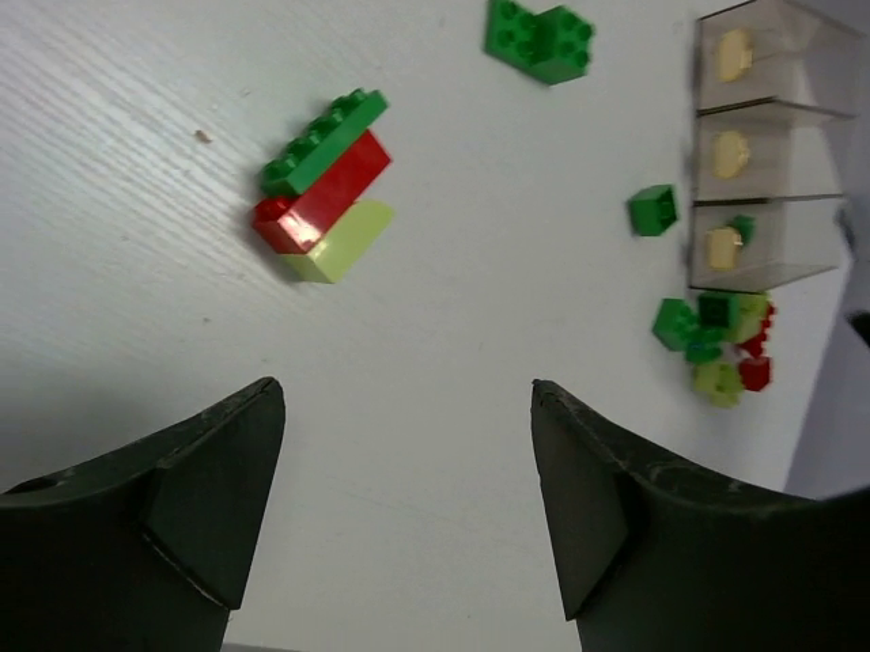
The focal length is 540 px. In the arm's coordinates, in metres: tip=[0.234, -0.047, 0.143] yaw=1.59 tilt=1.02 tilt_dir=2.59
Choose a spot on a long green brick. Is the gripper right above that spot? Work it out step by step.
Long green brick: at (309, 155)
Where the gripper would land: (229, 349)
Gap right in the picture ≈ 0.022 m
Gap up in the picture ≈ 0.085 m
Picture right, in the arm's axes = (cos(yaw), sin(yaw)) = (cos(1.59), sin(1.59)) = (-0.019, 1.000)
Picture up, in the arm's axes = (-sin(yaw), cos(yaw)) = (-1.000, -0.019)
Move = gap right × picture right + gap up × picture up = 0.022 × (-0.019, 1.000) + 0.085 × (-1.000, -0.019) = (-0.085, 0.020) m
Target = tip + move = (0.234, -0.047) + (-0.085, 0.020) = (0.149, -0.027) m
Length of the move = √((-0.085)² + 0.020²) = 0.087 m
Lined up (within 0.02 m)? 0.087 ≥ 0.02, so no
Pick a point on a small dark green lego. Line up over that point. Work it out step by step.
Small dark green lego: at (650, 207)
Where the gripper would land: (229, 349)
Gap right in the picture ≈ 0.315 m
Gap up in the picture ≈ 0.092 m
Picture right, in the arm's axes = (cos(yaw), sin(yaw)) = (cos(1.59), sin(1.59)) = (-0.019, 1.000)
Picture up, in the arm's axes = (-sin(yaw), cos(yaw)) = (-1.000, -0.019)
Move = gap right × picture right + gap up × picture up = 0.315 × (-0.019, 1.000) + 0.092 × (-1.000, -0.019) = (-0.098, 0.313) m
Target = tip + move = (0.234, -0.047) + (-0.098, 0.313) = (0.136, 0.266) m
Length of the move = √((-0.098)² + 0.313²) = 0.328 m
Lined up to begin with (within 0.02 m)? 0.328 ≥ 0.02, so no
